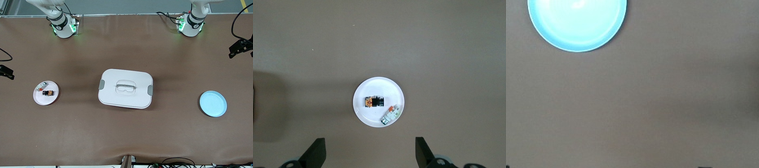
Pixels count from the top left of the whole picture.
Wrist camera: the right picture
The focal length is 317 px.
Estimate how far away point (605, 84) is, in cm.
62.5
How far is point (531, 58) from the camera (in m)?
0.624
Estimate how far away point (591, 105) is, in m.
0.633
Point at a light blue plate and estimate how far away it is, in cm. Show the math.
Location: (577, 1)
Edge pixels: (527, 1), (627, 1)
Size in the image = 627 - 527 = 100 px
Physical size ≈ 18.6 cm
Distance from the camera = focal length · physical size / size in the image = 317 · 18.6 / 100 = 59.0 cm
